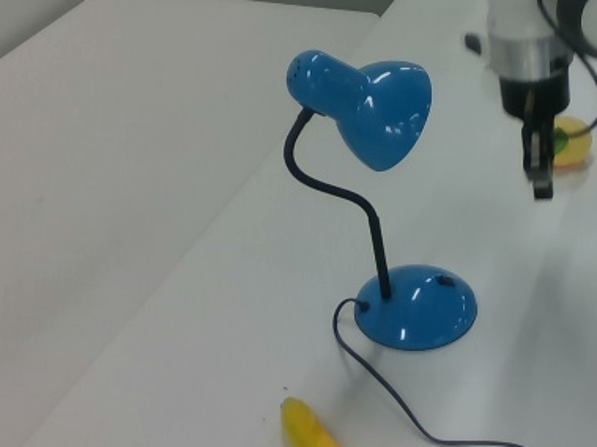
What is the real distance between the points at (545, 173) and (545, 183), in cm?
5.4
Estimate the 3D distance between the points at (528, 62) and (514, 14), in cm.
5.2
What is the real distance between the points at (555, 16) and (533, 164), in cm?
16.2
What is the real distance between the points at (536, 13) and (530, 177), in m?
0.194
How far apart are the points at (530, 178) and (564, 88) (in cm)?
11.1
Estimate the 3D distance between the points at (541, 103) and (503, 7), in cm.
11.5
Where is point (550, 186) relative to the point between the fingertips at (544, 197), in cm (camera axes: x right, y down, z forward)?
0.5, -1.2, -2.0
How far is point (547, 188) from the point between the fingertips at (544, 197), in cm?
2.8
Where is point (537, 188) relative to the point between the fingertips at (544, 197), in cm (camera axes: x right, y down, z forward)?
-1.0, -1.0, -2.4
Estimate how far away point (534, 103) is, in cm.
100.5
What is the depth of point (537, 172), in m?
1.039
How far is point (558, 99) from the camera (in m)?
1.010
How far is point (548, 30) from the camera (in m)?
0.951
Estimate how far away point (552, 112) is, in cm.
101.5
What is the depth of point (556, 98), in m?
1.008
